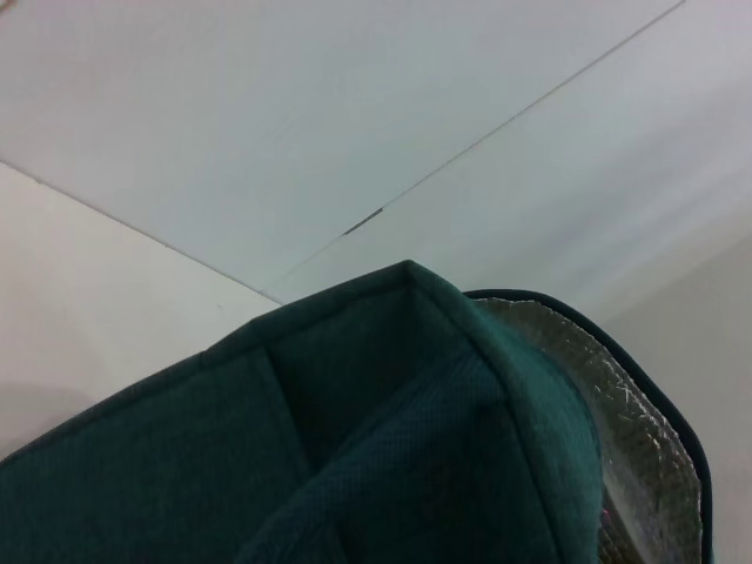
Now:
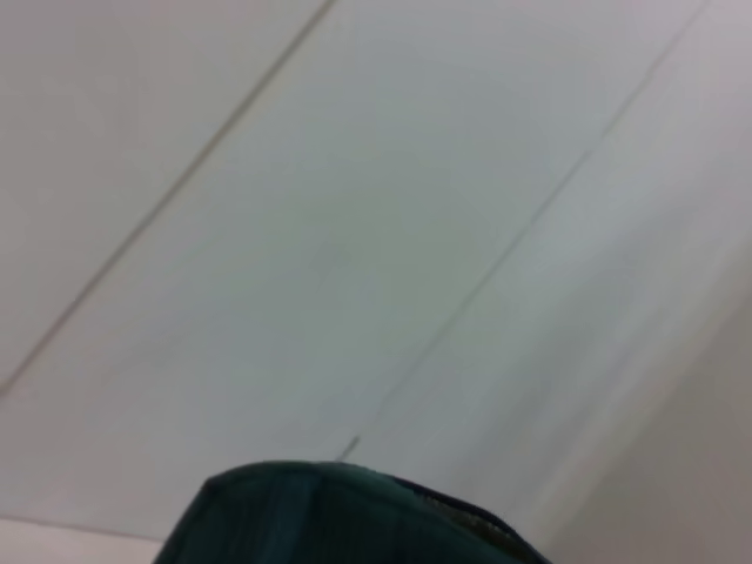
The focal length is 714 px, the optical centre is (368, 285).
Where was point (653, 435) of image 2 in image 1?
[660, 302]
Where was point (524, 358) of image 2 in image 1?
[579, 180]
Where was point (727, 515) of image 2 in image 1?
[702, 394]
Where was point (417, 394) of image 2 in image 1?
[460, 179]
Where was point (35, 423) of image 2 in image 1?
[44, 54]
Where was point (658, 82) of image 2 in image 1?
out of view
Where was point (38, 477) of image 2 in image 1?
[38, 123]
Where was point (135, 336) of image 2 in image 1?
out of view
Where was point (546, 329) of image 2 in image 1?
[614, 155]
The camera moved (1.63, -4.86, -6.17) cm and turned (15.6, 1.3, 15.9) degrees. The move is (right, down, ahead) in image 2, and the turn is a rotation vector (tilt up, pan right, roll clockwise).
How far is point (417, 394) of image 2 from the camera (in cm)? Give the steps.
In image 1: (460, 179)
Lens distortion: small
Without the rotation = (460, 179) rotated by (-15.6, -1.3, -15.9) degrees = (438, 353)
Shift in y = 353 - 394 = -41 px
Pixels from centre = 353 - 285 = 68 px
Depth = (focal length * move down - pixels from centre * move ahead) / shift = (714 * (-4.86) - 68 * (-6.17)) / (-41) = (-3470.04 - (-419.56)) / (-41) = -3050.48 / (-41) = 74.4 cm
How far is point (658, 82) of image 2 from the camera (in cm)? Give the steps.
In image 1: out of view, so can't triangulate
Estimated depth: about 76.4 cm
